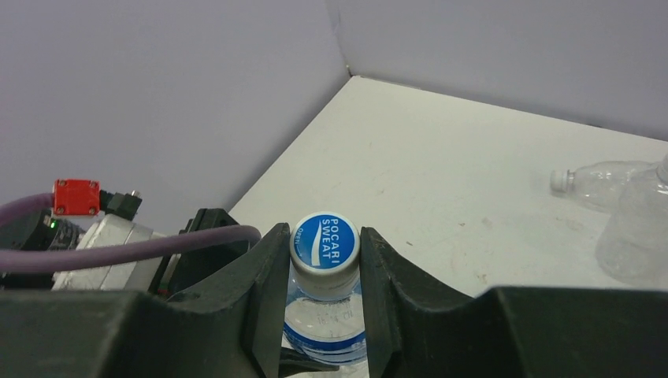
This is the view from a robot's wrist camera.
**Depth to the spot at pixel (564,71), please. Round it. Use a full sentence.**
From the lens, the spot at pixel (564,71) is about 57 centimetres away.

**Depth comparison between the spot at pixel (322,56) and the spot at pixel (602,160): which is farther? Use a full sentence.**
Ranking the spot at pixel (322,56) and the spot at pixel (602,160) by depth, the farther comes out as the spot at pixel (322,56).

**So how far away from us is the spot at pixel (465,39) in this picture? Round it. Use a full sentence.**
In camera coordinates, the spot at pixel (465,39) has a depth of 64 centimetres.

